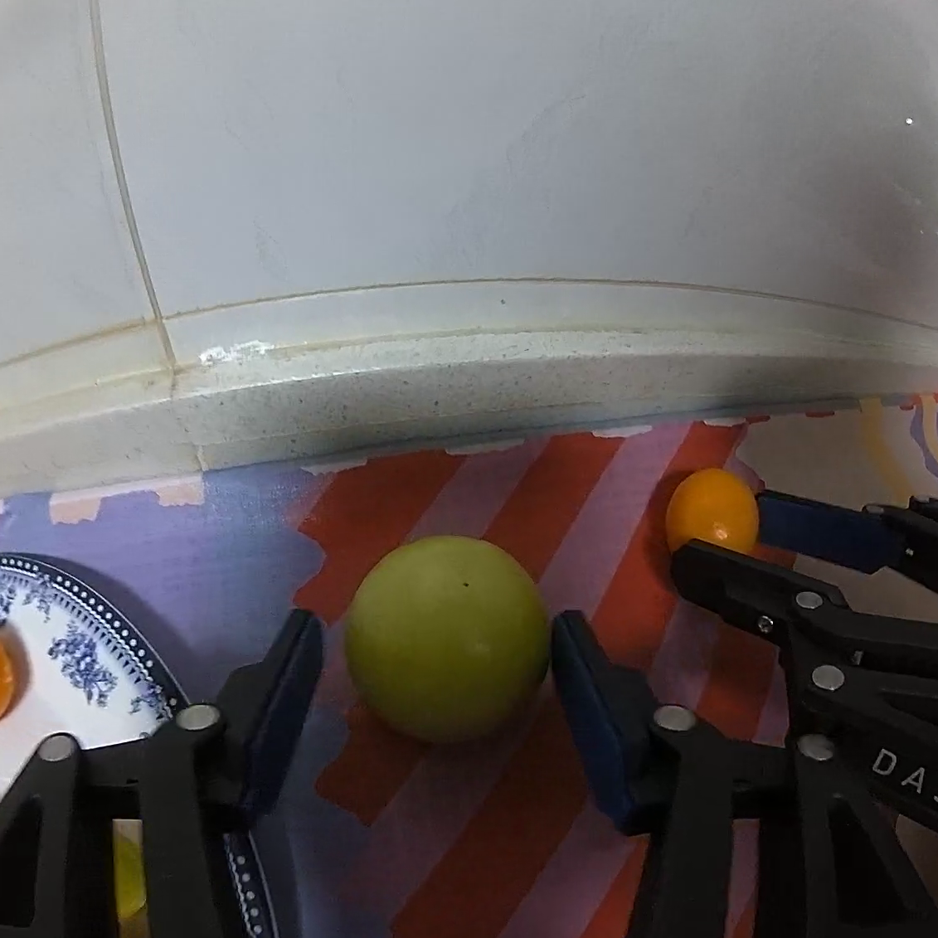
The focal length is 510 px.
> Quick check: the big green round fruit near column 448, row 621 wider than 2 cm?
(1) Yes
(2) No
(1)
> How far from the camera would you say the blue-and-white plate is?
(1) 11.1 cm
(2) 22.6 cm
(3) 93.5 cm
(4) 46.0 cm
(1)
